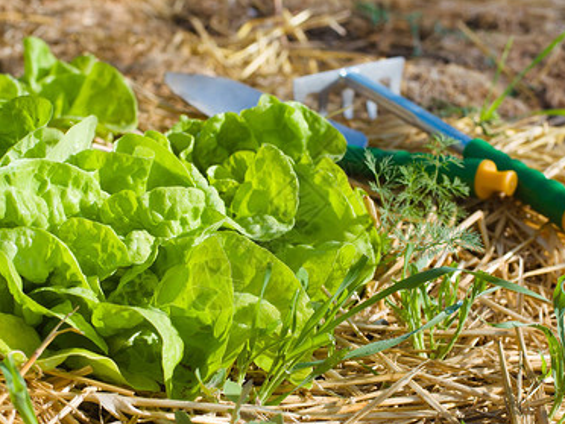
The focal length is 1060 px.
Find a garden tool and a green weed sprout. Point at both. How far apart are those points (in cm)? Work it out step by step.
Garden tool: pixel (357, 143), depth ≈ 80.1 cm
Green weed sprout: pixel (424, 237), depth ≈ 65.4 cm
Gap across the image ≈ 7.6 cm
Depth gap = 80.1 - 65.4 = 14.7 cm
Total distance = √(gap across the image² + depth gap²) = √(7.6² + 14.7²) = 16.5 cm
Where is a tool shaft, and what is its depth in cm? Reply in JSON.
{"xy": [404, 108], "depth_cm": 82.3}
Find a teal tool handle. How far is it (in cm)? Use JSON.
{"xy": [463, 170], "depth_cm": 72.2}
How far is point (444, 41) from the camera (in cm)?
114.1
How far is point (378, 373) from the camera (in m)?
0.616
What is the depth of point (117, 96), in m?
0.766
